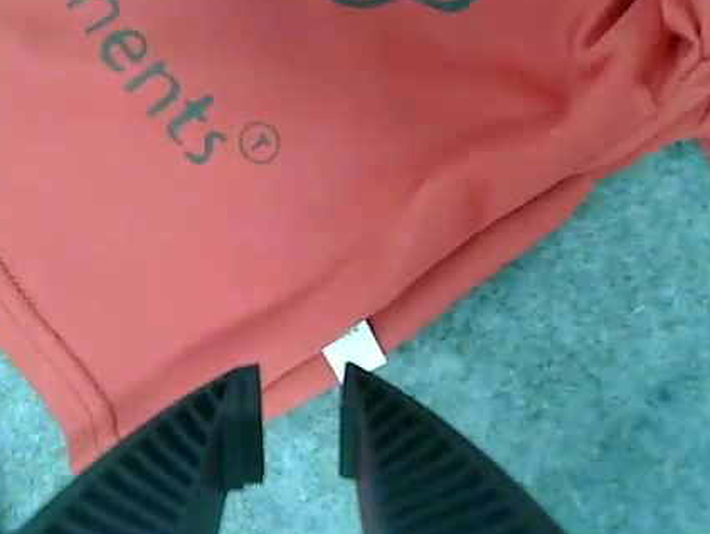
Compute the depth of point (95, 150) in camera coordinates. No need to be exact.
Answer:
22 cm
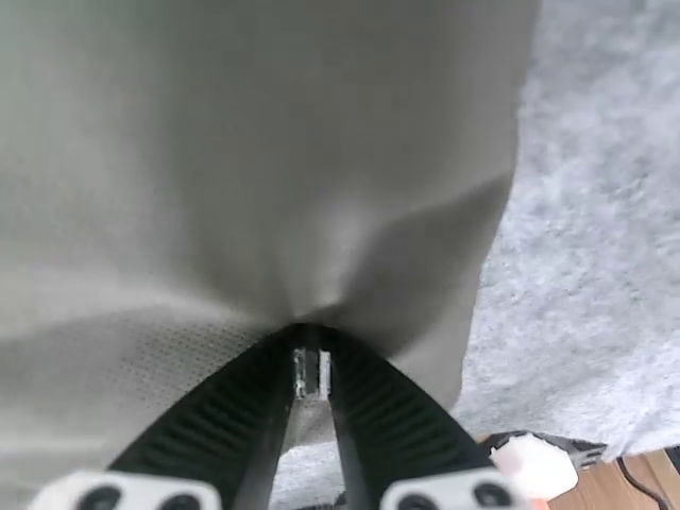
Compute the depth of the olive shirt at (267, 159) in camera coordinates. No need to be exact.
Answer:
9 cm
